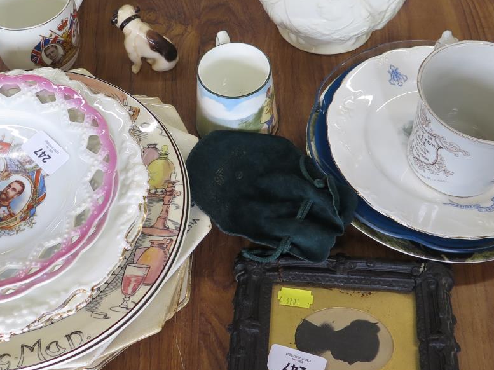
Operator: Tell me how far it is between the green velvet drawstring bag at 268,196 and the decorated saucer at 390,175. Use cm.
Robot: 9.7 cm
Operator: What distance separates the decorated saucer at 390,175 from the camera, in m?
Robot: 0.729 m
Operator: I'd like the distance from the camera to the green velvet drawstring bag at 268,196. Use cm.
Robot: 72.6 cm
